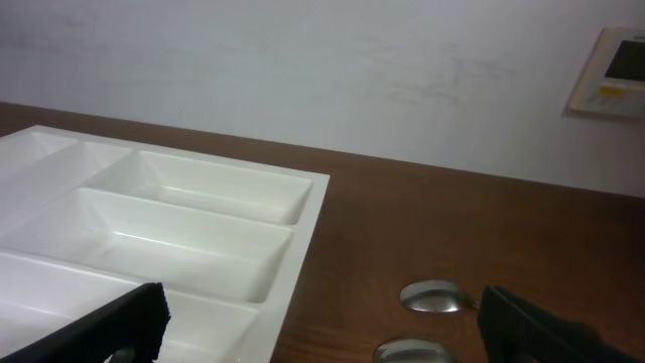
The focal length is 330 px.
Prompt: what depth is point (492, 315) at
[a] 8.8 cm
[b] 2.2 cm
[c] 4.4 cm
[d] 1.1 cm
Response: a

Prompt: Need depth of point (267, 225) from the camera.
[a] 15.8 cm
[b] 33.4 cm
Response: b

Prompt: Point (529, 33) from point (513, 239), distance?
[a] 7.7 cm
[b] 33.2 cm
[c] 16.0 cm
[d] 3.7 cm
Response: b

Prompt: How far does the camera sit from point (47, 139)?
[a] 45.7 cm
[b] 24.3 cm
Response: a

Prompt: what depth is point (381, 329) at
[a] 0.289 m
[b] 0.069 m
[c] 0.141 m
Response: a

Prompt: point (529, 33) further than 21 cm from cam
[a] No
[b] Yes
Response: b

